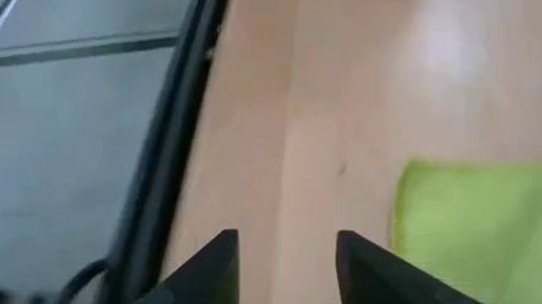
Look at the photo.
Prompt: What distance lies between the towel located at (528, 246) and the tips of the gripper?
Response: Around 98 mm

